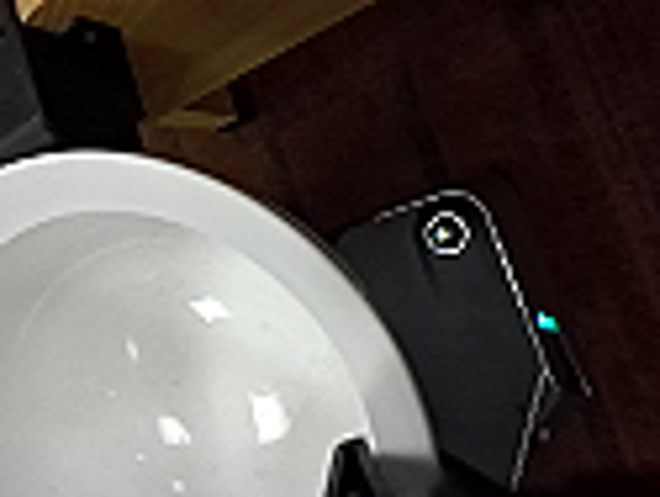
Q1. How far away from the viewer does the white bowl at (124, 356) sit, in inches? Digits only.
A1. 6.7

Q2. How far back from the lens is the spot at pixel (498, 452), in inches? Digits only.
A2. 23.8

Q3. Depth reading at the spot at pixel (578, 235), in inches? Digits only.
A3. 32.0

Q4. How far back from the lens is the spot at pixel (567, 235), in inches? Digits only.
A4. 32.3

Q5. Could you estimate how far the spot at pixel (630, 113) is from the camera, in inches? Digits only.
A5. 29.7

